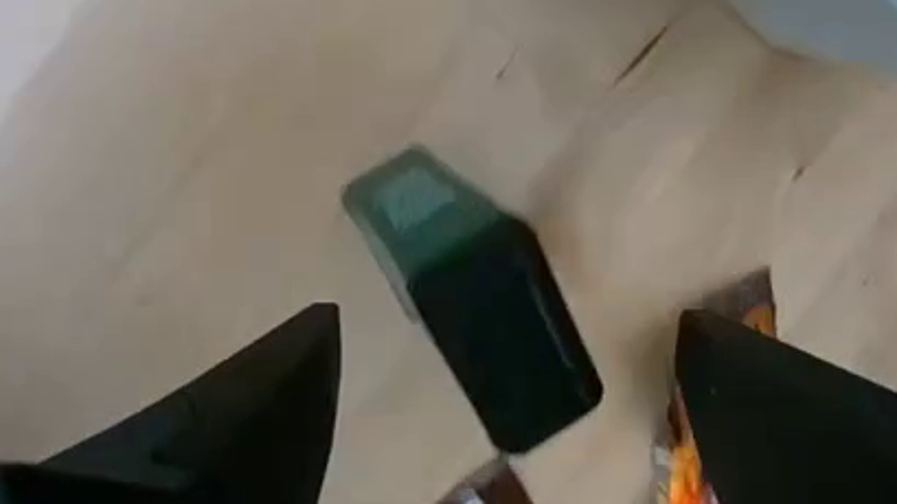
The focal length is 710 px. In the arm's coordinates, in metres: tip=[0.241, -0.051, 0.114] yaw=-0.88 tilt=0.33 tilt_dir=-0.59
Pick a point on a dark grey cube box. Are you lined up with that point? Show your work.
Dark grey cube box: pixel (477, 312)
Spot straight below the gripper: (397, 245)
Offset right in the image ≈ 0.014 m
Offset up in the image ≈ -0.013 m
Image right, in the arm's axes = (cos(yaw), sin(yaw)) = (cos(-0.88), sin(-0.88)) = (0.637, -0.771)
Image up, in the arm's axes = (-sin(yaw), cos(yaw)) = (0.771, 0.637)
Move = offset right × image right + offset up × image up = 0.014 × (0.637, -0.771) + (-0.013) × (0.771, 0.637) = (-0.001, -0.019) m
New position = tip + move = (0.241, -0.051) + (-0.001, -0.019) = (0.240, -0.070) m
Length of the move = √((-0.001)² + (-0.019)²) = 0.019 m
Lined up (within 0.02 m)? 0.019 < 0.02, so yes
